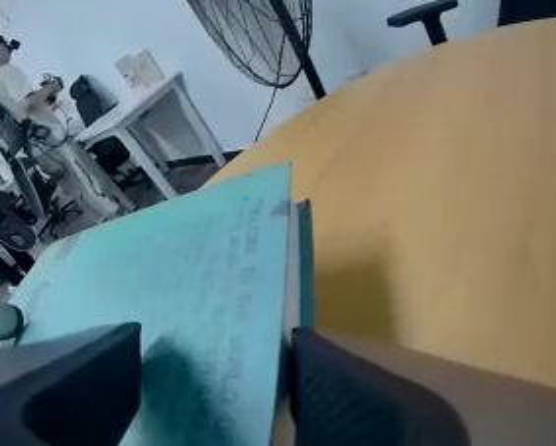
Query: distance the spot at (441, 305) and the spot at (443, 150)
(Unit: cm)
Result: 14.8 cm
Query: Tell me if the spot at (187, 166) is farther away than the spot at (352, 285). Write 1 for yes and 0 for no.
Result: 1
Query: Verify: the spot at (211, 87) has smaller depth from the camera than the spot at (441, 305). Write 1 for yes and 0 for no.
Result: 0
